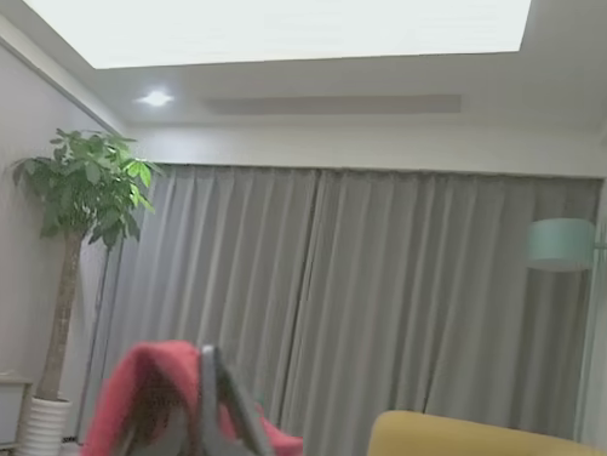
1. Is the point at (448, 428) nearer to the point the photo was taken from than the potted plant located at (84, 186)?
yes
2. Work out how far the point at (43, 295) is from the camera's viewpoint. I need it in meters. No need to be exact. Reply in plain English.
From where the picture was taken, the point at (43, 295) is about 3.39 m away.
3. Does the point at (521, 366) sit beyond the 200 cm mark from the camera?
yes
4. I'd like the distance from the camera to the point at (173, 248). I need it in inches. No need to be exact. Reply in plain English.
The distance from the camera to the point at (173, 248) is 161 in.
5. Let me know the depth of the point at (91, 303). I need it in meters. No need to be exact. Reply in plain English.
The point at (91, 303) lies at roughly 3.86 m from the camera.
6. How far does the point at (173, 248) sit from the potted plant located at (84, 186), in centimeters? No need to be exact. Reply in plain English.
Measured in 3D, the distance from the potted plant located at (84, 186) to the point at (173, 248) is 92 cm.
